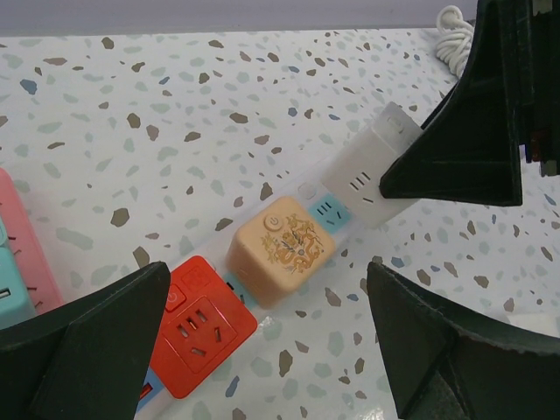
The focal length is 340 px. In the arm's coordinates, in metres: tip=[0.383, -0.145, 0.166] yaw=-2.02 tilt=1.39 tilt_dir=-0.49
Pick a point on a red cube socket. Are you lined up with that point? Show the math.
Red cube socket: pixel (206, 323)
Spot straight below the gripper: (242, 308)
Gap right in the picture ≈ -0.020 m
Gap up in the picture ≈ -0.010 m
Picture right, in the arm's axes = (cos(yaw), sin(yaw)) = (cos(-2.02), sin(-2.02)) = (-0.434, -0.901)
Picture up, in the arm's axes = (-sin(yaw), cos(yaw)) = (0.901, -0.434)
Move = gap right × picture right + gap up × picture up = -0.020 × (-0.434, -0.901) + (-0.010) × (0.901, -0.434) = (0.000, 0.022) m
Target = tip + move = (0.383, -0.145) + (0.000, 0.022) = (0.383, -0.123) m
Distance to move = √(0.000² + 0.022²) = 0.022 m
Lined up (within 0.02 m)? 0.022 ≥ 0.02, so no
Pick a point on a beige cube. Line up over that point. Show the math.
Beige cube: pixel (281, 247)
Spot straight below the gripper: (242, 308)
Gap right in the picture ≈ 0.023 m
Gap up in the picture ≈ 0.043 m
Picture right, in the arm's axes = (cos(yaw), sin(yaw)) = (cos(-2.02), sin(-2.02)) = (-0.434, -0.901)
Picture up, in the arm's axes = (-sin(yaw), cos(yaw)) = (0.901, -0.434)
Move = gap right × picture right + gap up × picture up = 0.023 × (-0.434, -0.901) + 0.043 × (0.901, -0.434) = (0.029, -0.039) m
Target = tip + move = (0.383, -0.145) + (0.029, -0.039) = (0.412, -0.184) m
Distance to move = √(0.029² + (-0.039)²) = 0.049 m
Lined up before the move (within 0.02 m)? 0.049 ≥ 0.02, so no
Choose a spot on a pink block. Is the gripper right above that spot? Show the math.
Pink block: pixel (24, 244)
Spot straight below the gripper: (242, 308)
Gap right in the picture ≈ -0.151 m
Gap up in the picture ≈ 0.049 m
Picture right, in the arm's axes = (cos(yaw), sin(yaw)) = (cos(-2.02), sin(-2.02)) = (-0.434, -0.901)
Picture up, in the arm's axes = (-sin(yaw), cos(yaw)) = (0.901, -0.434)
Move = gap right × picture right + gap up × picture up = -0.151 × (-0.434, -0.901) + 0.049 × (0.901, -0.434) = (0.110, 0.115) m
Target = tip + move = (0.383, -0.145) + (0.110, 0.115) = (0.493, -0.030) m
Distance to move = √(0.110² + 0.115²) = 0.159 m
Lined up (within 0.02 m)? 0.159 ≥ 0.02, so no
